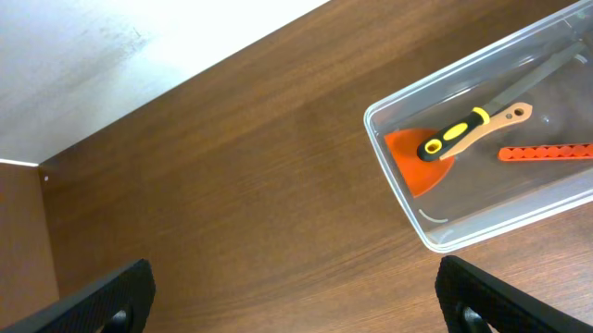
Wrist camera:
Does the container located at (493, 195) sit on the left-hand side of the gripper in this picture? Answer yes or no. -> no
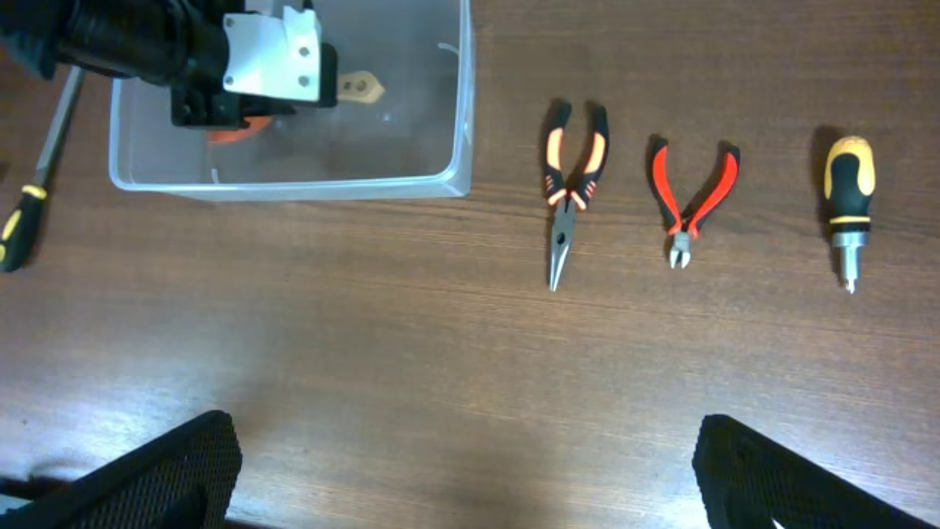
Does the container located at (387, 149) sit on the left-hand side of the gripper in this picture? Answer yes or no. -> yes
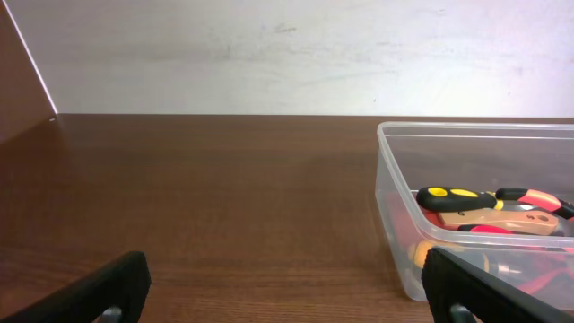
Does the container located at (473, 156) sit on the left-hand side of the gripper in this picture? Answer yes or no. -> no
